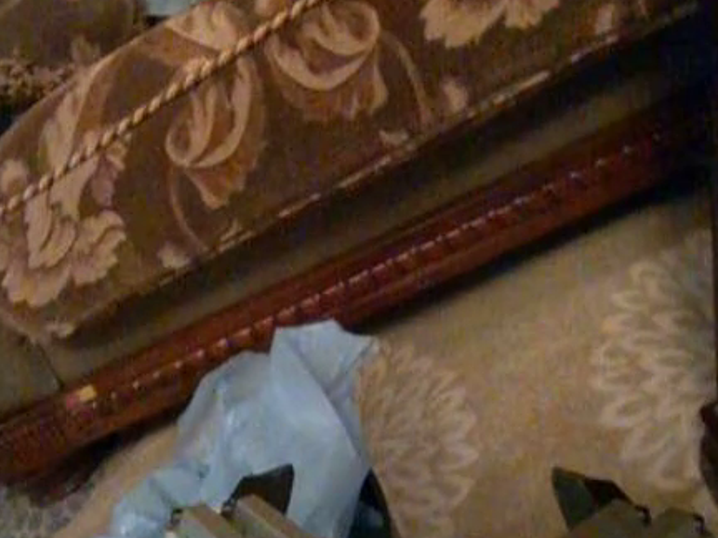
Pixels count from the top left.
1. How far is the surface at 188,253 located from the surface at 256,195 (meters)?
0.113 m
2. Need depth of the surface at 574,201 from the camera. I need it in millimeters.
787 mm
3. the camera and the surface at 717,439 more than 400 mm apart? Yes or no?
yes
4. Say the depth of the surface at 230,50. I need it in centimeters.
65.7 cm
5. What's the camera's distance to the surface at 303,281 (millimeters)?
842 mm
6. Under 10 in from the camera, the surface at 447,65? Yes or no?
no
